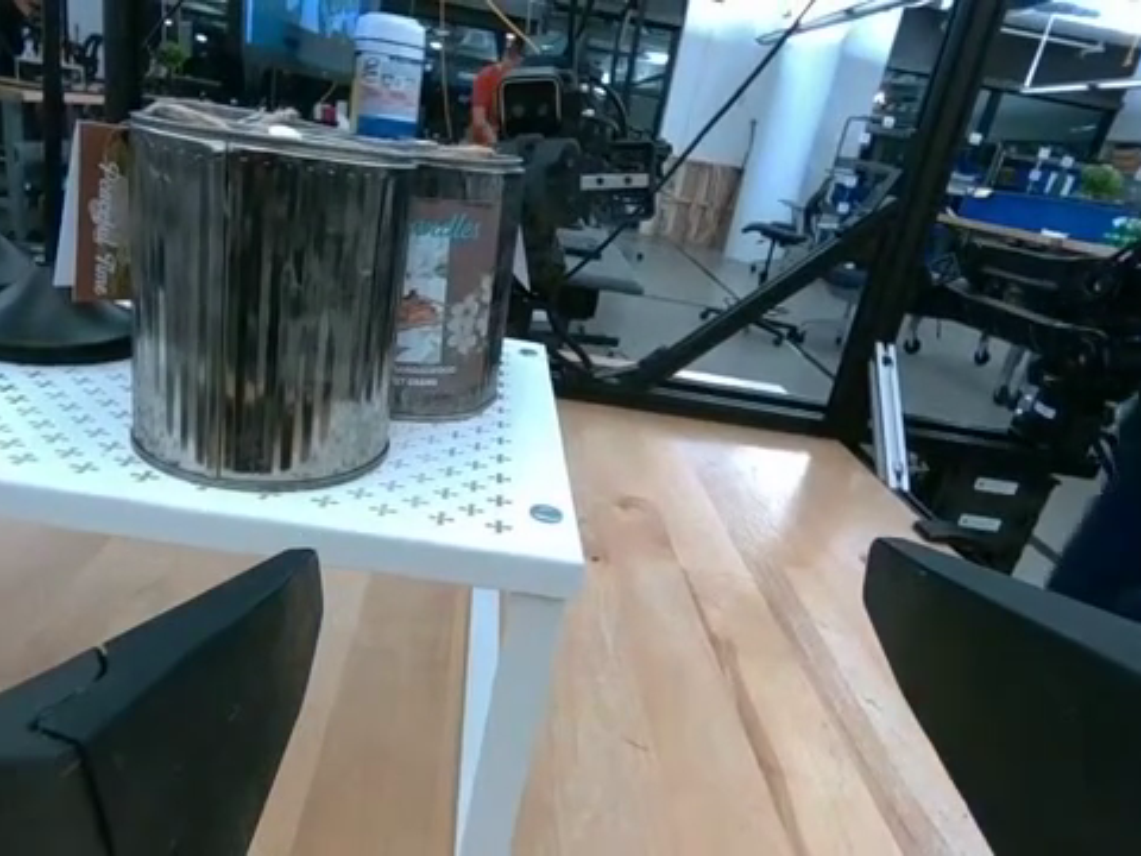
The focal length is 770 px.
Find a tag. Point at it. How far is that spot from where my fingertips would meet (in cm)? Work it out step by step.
Where the fingertips would meet: pixel (589, 571), depth ≈ 11.0 cm
Tag: pixel (101, 153), depth ≈ 21.1 cm
Ahead = object depth − fingertip depth = 21.1 − 11.0 = 10.1 cm
Right of the fingertips ≈ -12.5 cm
Down from the fingertips ≈ -9.7 cm
Total distance = √(ahead² + right² + down²) = √(10.1² + (-12.5)² + (-9.7)²) = 18.8 cm
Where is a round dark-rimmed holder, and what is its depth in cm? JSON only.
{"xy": [22, 324], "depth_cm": 27.2}
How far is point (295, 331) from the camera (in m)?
0.201
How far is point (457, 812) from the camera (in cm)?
28.9
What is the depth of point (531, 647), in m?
0.215
